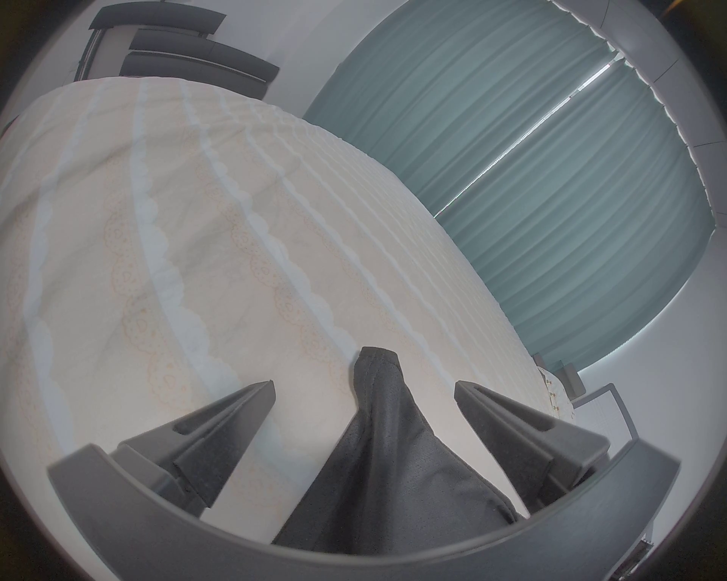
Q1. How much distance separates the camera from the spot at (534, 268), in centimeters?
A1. 103.4 centimeters

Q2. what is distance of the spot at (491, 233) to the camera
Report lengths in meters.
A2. 1.116 meters

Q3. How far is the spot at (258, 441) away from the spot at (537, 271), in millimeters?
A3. 1550 millimeters

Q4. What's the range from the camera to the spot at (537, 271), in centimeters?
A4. 103.1 centimeters

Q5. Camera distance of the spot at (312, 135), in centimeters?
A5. 40.6 centimeters

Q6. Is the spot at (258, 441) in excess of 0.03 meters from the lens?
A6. Yes

